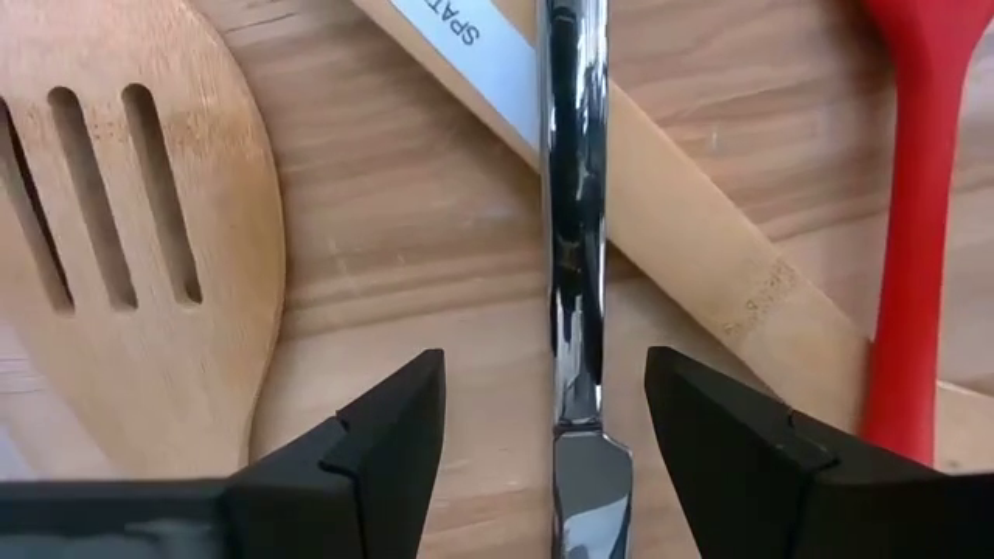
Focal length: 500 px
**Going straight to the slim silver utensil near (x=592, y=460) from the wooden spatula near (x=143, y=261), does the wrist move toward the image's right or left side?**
right

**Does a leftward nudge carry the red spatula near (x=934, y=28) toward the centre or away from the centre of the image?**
toward the centre

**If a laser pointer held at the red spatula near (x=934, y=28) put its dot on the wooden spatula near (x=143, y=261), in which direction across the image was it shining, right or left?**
left

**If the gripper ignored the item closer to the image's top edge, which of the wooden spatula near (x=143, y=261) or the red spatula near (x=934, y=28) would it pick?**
the wooden spatula

